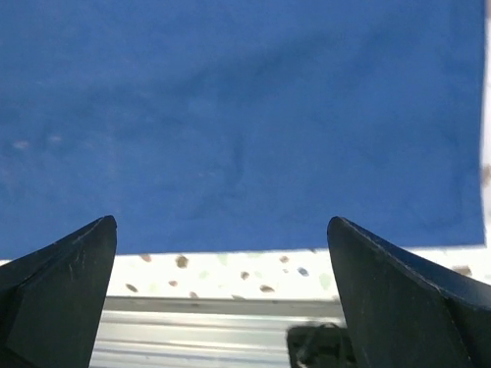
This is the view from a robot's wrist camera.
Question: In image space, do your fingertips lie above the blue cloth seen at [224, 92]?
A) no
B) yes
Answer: A

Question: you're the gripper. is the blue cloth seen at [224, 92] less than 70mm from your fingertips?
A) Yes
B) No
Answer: B

